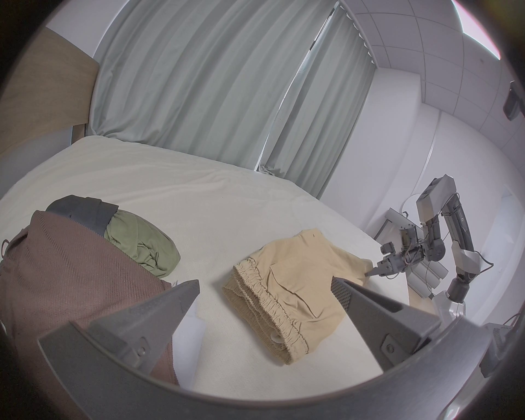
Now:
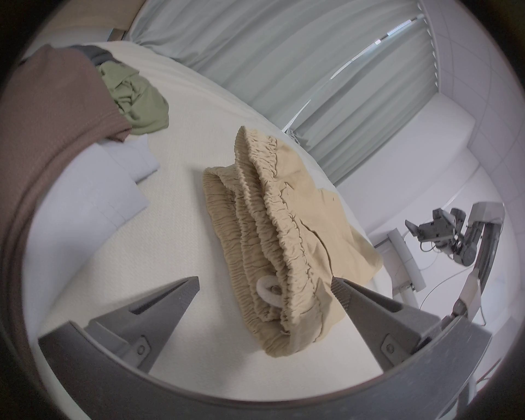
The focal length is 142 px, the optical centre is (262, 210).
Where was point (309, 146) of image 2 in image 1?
[283, 173]
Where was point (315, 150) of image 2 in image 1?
[290, 173]
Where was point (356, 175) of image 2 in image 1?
[334, 178]
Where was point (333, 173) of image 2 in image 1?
[314, 186]
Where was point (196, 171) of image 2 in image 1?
[215, 284]
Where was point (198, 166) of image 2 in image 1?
[213, 278]
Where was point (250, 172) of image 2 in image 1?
[248, 290]
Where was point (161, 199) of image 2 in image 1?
[209, 314]
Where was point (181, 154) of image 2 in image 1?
[201, 275]
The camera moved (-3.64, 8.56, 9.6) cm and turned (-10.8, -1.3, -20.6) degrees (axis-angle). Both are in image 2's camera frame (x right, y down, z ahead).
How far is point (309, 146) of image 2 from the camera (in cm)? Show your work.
Match in image 1: (283, 173)
Lens distortion: small
Corrected for the turn = (283, 173) rotated by (10.8, 1.3, 20.6) degrees = (305, 154)
Shift in y = 154 - 146 = 8 px, too small to triangulate
Depth by eye ≈ 142.9 cm
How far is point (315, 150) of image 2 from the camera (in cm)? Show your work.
Match in image 1: (290, 173)
Lens distortion: small
Corrected for the turn = (290, 173) rotated by (10.8, 1.3, 20.6) degrees = (312, 157)
Shift in y = 157 - 150 = 7 px, too small to triangulate
Depth by eye ≈ 151.6 cm
